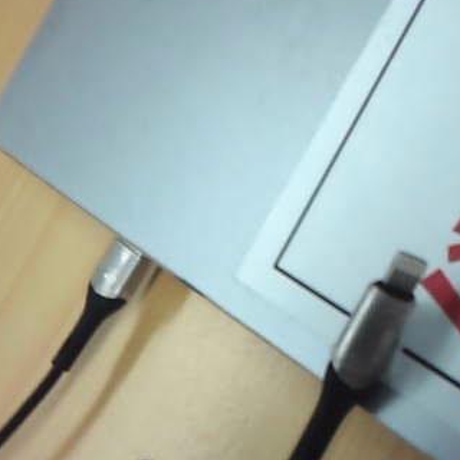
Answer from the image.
- Compute the real length of the silver plug near (x=364, y=350). A rough figure will do.
- Best guess, 0.03 meters.
- Guess how far the silver plug near (x=364, y=350) is from the lens. A rough figure will do.
- 0.12 meters or so.
- Tell me how far into the scene the laptop near (x=291, y=86) sits, measured from the camera. A rough figure will do.
- The laptop near (x=291, y=86) sits about 0.16 meters away.
